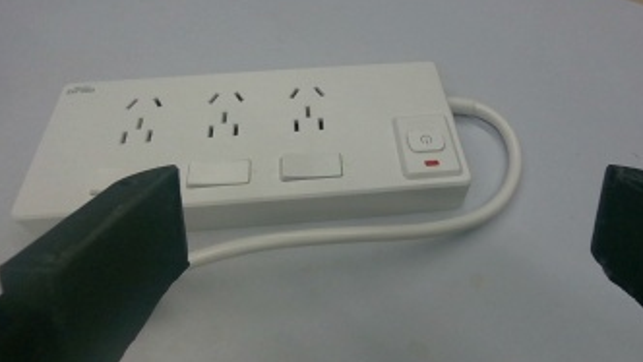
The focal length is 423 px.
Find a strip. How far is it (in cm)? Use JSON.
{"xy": [248, 140], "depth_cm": 21.5}
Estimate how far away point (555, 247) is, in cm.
20.7
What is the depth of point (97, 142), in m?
0.21
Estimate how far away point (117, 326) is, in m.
0.07
